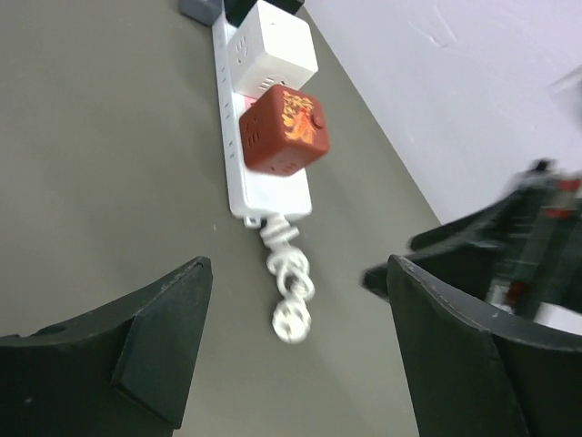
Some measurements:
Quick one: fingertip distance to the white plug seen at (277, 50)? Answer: 23.0 cm
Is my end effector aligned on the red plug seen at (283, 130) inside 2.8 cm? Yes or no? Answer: No
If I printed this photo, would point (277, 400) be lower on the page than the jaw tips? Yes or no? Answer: Yes
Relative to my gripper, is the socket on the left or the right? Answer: Left
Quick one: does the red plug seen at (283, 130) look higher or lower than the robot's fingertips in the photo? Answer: Higher
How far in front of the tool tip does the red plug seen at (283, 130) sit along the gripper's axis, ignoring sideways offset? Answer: 15.0 cm
